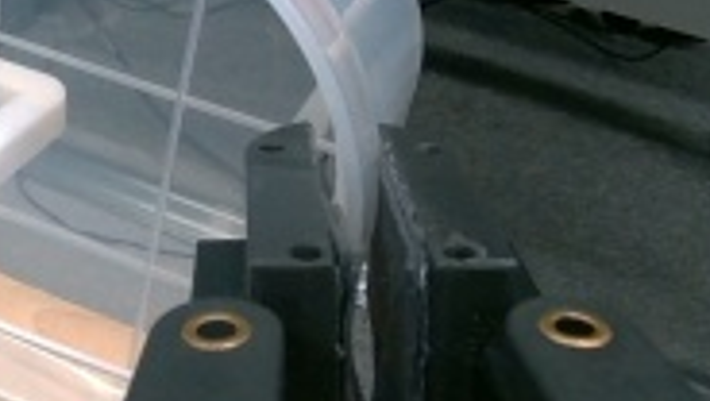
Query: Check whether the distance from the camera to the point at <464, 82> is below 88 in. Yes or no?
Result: yes
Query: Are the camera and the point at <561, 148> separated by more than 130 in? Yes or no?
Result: no
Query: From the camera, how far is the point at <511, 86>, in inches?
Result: The camera is 67.4 in from the point at <511, 86>.
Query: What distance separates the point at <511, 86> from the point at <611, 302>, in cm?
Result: 53.1 cm or so.
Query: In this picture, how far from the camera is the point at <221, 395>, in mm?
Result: Its depth is about 66 mm.
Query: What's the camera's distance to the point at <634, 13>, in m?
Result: Roughly 1.498 m from the viewpoint.
